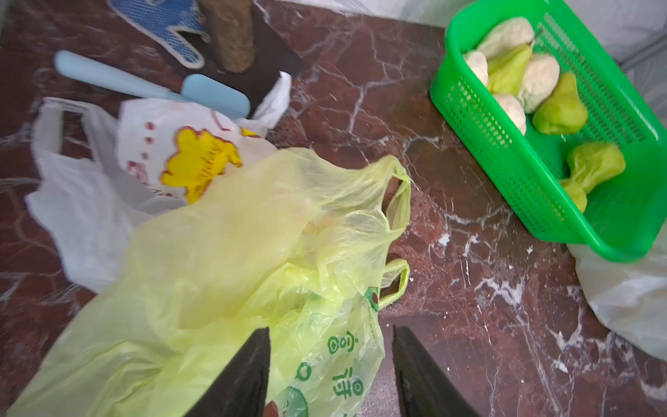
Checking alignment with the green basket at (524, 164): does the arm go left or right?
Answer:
Right
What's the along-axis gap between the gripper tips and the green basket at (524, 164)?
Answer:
233mm
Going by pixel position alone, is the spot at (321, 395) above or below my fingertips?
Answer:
Below
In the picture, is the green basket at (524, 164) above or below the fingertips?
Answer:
Above
